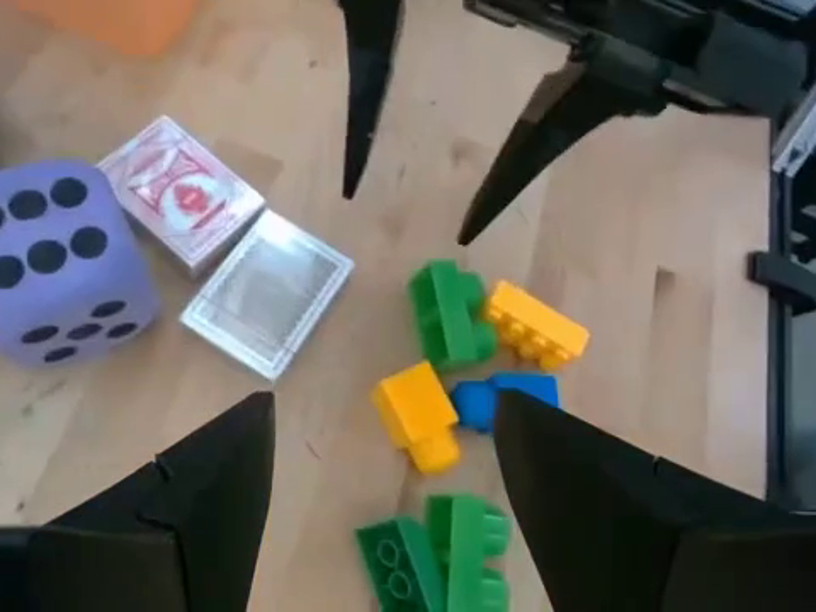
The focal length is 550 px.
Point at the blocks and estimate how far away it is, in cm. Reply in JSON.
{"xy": [449, 311], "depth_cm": 32.6}
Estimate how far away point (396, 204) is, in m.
0.385
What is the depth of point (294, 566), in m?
0.294
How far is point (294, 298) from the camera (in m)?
0.328
